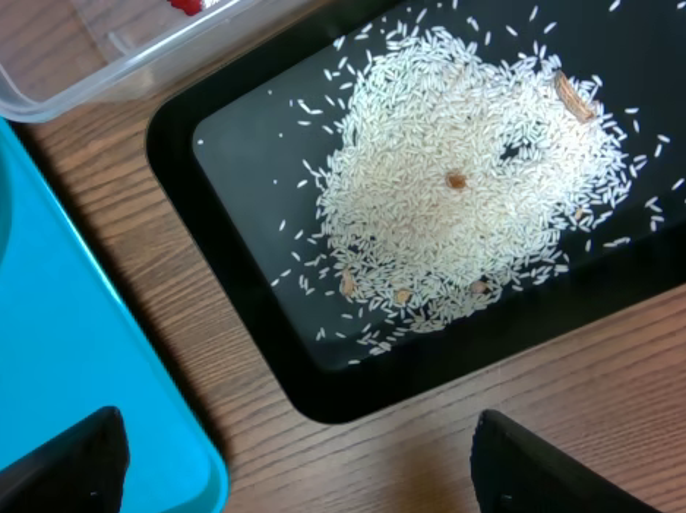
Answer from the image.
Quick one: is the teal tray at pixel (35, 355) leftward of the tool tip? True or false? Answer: True
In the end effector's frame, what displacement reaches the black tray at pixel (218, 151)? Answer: Left 4.4 centimetres, up 1.8 centimetres, forward 19.0 centimetres
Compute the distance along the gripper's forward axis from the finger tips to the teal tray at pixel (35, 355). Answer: Approx. 17.8 centimetres
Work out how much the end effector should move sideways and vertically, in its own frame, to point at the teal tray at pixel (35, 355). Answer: Left 16.9 centimetres, down 11.0 centimetres
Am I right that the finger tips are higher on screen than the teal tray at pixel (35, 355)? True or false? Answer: False
